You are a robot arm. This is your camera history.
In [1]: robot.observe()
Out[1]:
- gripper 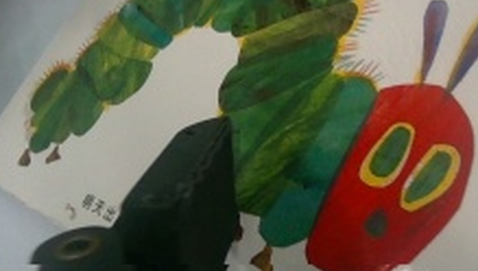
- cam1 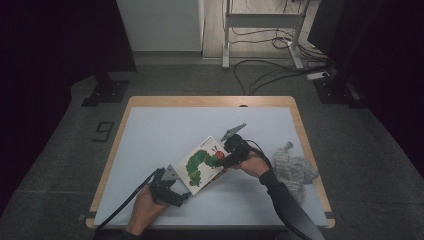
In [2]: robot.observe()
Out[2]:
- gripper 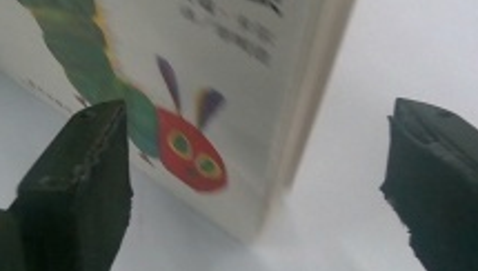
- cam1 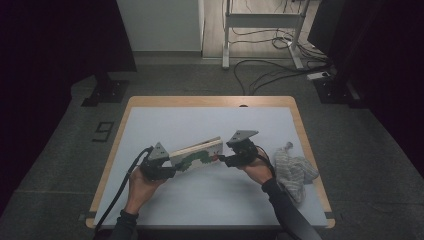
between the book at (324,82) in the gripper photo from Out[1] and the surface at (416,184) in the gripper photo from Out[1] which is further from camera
the book at (324,82) in the gripper photo from Out[1]

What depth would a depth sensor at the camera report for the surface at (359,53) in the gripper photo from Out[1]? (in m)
0.101 meters

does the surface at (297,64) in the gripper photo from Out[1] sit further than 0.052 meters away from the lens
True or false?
true

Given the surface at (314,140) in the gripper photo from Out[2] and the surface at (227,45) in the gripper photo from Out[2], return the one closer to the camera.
the surface at (227,45) in the gripper photo from Out[2]

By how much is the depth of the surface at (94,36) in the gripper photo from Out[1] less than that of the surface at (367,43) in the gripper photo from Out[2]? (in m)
0.037 meters

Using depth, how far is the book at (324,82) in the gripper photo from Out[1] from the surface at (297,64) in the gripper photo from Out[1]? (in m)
0.012 meters

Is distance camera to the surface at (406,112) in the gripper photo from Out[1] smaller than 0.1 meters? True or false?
true

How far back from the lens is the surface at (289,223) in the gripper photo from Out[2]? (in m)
0.180 meters

